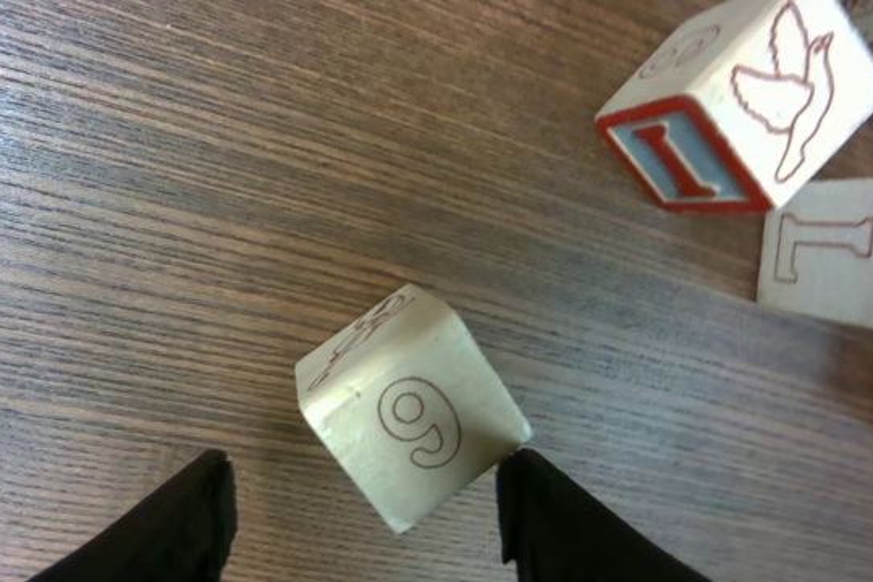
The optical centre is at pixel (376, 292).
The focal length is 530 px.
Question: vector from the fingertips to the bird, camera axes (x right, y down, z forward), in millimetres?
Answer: 72, -67, -5

